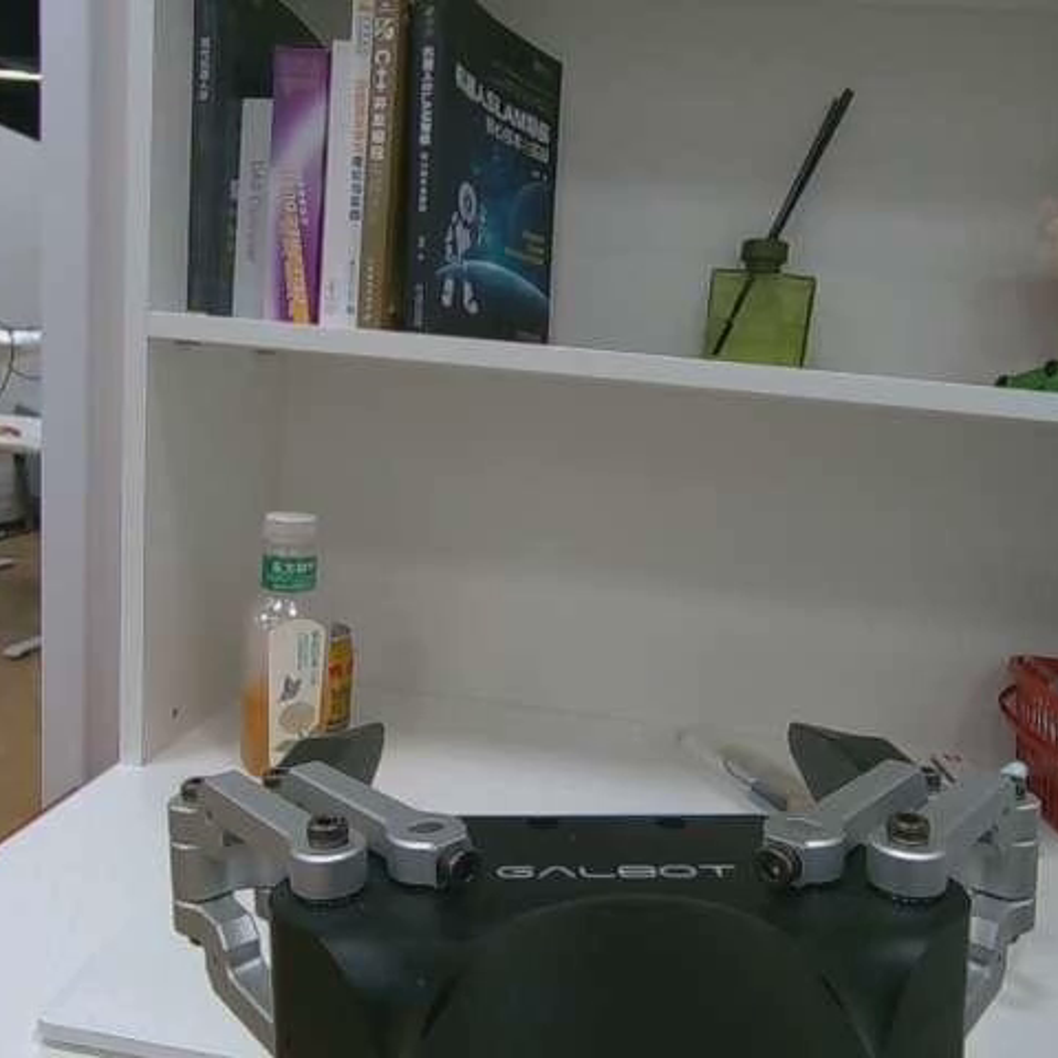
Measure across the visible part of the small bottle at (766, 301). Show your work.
Actual size: about 8.2 cm
Edges: (711, 295), (810, 306)
Apparent size = sqrt((810 - 711)^2 + (306 - 295)^2) = 100 px
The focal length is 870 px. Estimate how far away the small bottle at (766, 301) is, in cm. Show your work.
Depth = focal length * actual size / apparent size = 870 * 8.2 / 100 = 71.3 cm
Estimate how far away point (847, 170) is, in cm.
73.8
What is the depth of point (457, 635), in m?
0.84
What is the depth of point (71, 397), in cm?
85.3
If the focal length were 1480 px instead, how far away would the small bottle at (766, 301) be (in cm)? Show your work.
Depth = focal length * actual size / apparent size = 1480 * 8.2 / 100 = 121.4 cm
